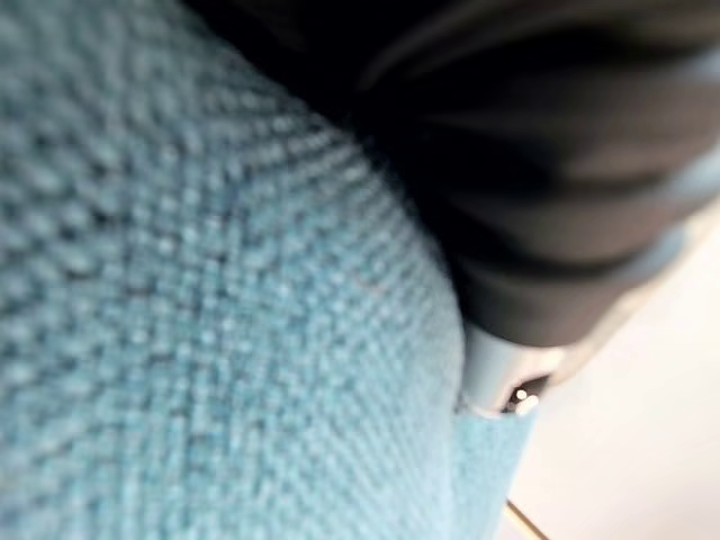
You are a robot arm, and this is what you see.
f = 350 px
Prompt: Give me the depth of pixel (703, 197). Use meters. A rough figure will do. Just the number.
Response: 0.07

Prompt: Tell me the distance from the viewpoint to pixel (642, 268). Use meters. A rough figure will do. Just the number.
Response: 0.08

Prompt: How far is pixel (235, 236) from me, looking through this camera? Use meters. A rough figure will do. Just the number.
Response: 0.06

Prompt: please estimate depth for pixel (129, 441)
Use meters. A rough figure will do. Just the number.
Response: 0.05

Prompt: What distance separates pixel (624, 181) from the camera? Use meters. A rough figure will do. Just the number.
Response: 0.06

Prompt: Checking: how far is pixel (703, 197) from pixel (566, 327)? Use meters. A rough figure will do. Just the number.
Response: 0.04

